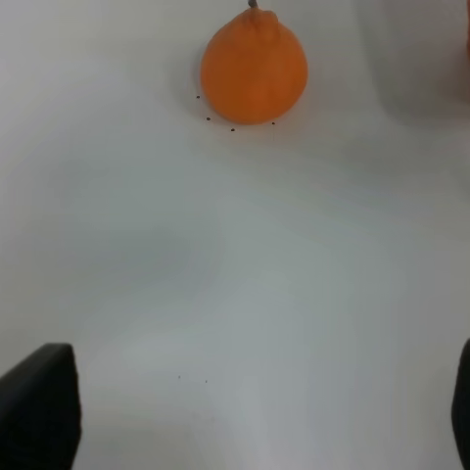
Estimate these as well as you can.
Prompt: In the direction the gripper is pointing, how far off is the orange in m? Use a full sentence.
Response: Only counting the approach direction, the orange is forward of the fingertip plane by 0.342 m.

